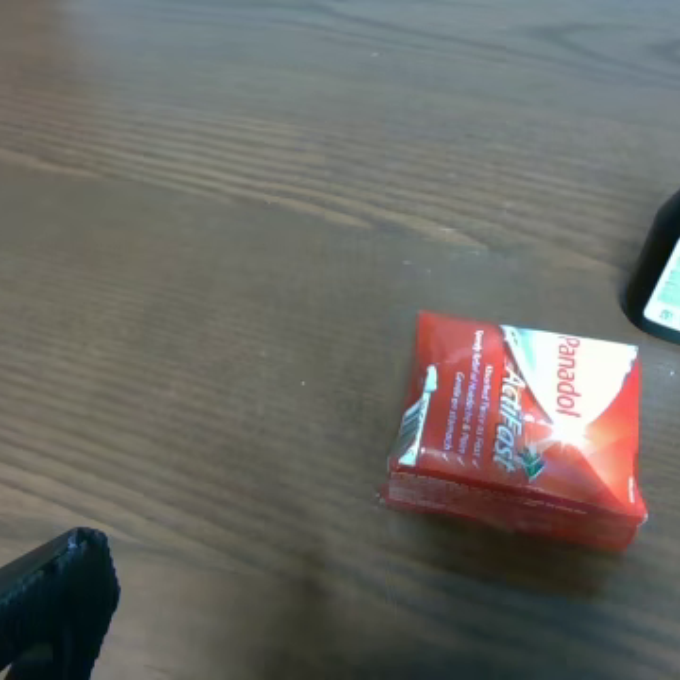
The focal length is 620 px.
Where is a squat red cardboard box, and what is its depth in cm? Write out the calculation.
Position in the image: (512, 456)
Opposite edges: (406, 404), (636, 451)
Span in pixels = sqrt((636 - 406)^2 + (451 - 404)^2) = 235 px
Real span ≈ 7.9 cm
Distance = focal length * real span / span in pixels = 620 * 7.9 / 235 = 20.8 cm
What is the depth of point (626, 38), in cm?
45.7
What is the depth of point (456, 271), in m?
0.30
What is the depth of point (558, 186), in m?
0.34
